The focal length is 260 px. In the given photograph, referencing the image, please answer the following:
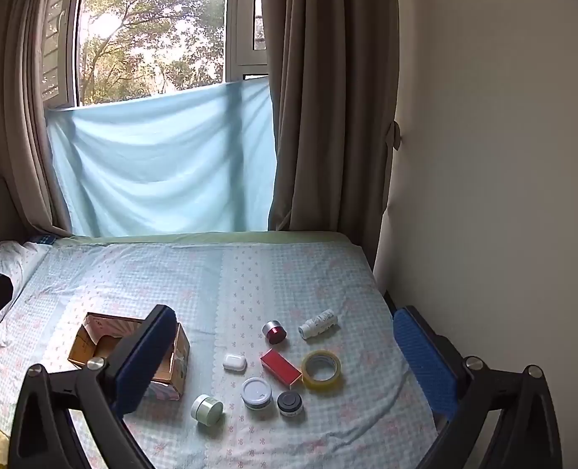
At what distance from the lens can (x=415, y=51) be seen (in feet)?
2.139

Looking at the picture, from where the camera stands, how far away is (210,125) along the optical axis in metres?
1.036

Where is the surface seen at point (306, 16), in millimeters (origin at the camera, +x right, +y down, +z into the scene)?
(65, -737, 629)

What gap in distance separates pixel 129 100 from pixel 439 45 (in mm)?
1280

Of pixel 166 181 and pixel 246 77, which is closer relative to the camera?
pixel 246 77

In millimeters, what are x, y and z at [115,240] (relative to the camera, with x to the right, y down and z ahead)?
(-819, 29, 1012)

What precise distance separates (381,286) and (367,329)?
1.587ft

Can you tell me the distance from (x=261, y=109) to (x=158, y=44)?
61.6cm

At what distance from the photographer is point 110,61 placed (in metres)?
0.809

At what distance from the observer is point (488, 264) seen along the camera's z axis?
491 mm

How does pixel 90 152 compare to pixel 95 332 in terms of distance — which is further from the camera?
pixel 90 152

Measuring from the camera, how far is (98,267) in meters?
0.848

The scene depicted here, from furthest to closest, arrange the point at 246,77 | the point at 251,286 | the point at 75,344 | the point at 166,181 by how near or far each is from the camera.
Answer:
1. the point at 166,181
2. the point at 246,77
3. the point at 251,286
4. the point at 75,344

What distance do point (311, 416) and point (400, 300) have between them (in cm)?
63.2

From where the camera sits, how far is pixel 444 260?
0.677m

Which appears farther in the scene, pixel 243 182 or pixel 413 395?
pixel 243 182

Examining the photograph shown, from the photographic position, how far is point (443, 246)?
682mm

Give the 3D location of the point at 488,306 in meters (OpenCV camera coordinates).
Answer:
(0.499, 0.179, 0.477)

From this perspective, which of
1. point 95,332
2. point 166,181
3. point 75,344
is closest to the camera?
point 75,344

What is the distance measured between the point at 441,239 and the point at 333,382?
51.9cm

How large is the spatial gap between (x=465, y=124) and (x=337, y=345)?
0.698 meters

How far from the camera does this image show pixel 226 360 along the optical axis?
59.0cm

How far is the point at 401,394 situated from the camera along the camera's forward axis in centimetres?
50.0
